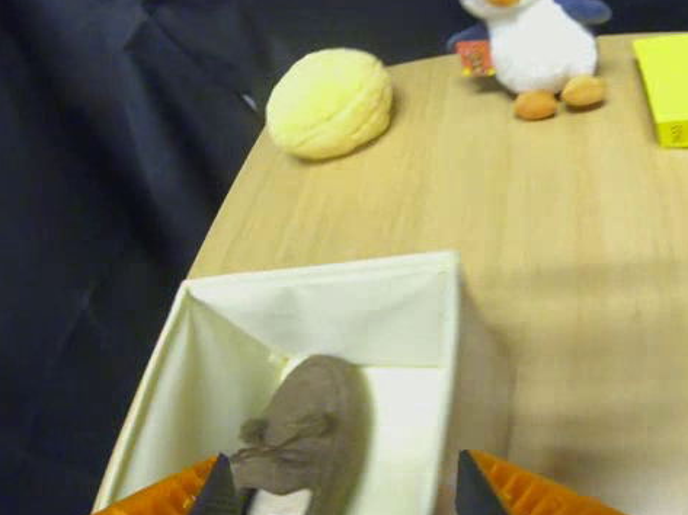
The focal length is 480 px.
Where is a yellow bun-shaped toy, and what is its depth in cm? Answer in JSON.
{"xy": [329, 104], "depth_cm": 53.3}
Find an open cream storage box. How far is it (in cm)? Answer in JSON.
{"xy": [396, 312], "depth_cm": 28.6}
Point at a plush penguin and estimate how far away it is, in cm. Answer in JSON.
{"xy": [531, 31], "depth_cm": 42.2}
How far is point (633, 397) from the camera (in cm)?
29.0
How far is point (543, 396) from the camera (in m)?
0.327
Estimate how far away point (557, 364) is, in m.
0.337
